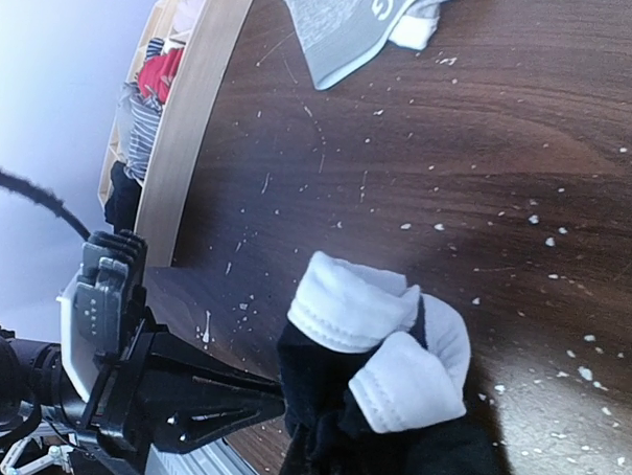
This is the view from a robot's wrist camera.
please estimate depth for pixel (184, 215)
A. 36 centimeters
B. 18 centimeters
A
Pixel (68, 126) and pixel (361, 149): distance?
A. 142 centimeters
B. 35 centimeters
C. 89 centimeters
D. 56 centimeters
D
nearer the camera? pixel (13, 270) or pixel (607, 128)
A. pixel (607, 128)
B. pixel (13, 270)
A
